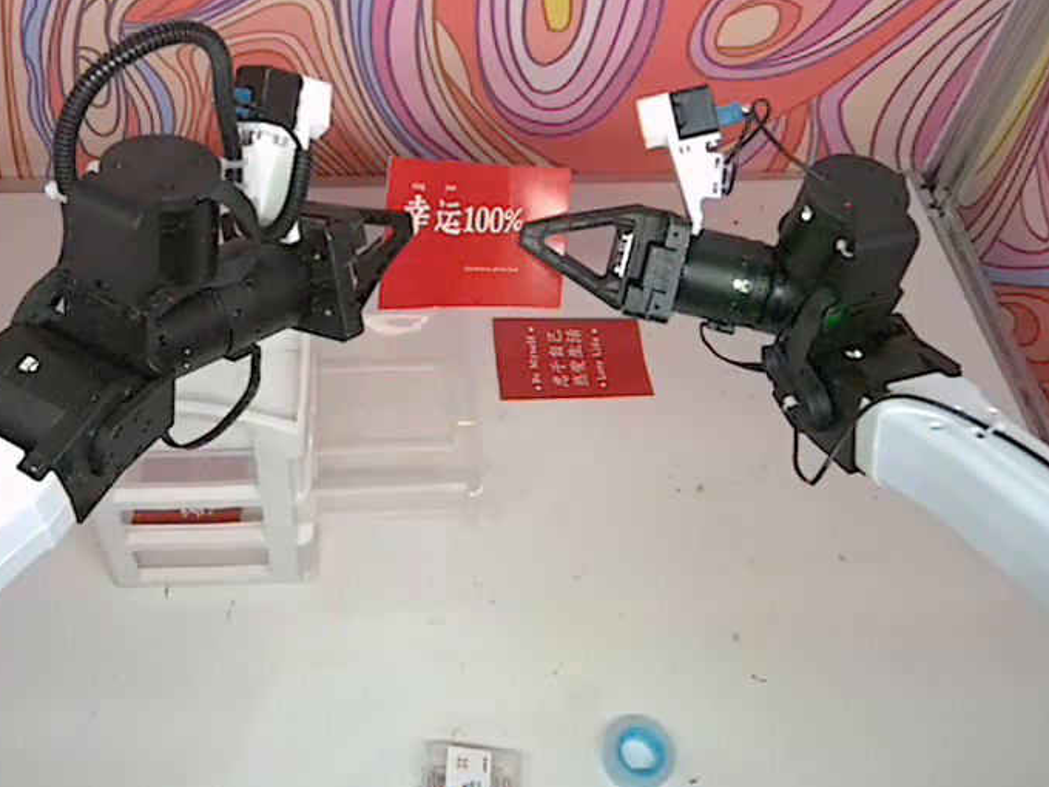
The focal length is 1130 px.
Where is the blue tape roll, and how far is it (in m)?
(640, 752), 0.846 m
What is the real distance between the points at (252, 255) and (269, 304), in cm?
2.8
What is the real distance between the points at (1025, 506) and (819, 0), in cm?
71.4
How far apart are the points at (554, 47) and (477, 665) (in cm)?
60.8
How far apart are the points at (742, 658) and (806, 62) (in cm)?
60.6
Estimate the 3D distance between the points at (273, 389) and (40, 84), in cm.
52.8
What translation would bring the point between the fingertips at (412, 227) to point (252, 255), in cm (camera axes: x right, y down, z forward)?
-8.9, 2.0, -8.9
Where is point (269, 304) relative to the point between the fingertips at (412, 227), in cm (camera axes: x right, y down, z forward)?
-8.0, 4.6, -9.4
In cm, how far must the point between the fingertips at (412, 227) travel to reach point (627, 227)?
13.6
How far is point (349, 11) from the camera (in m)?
1.113
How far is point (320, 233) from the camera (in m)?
0.588
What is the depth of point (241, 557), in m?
0.918
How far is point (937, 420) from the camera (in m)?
0.590
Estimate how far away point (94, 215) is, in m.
0.502
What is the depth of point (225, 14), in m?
1.112
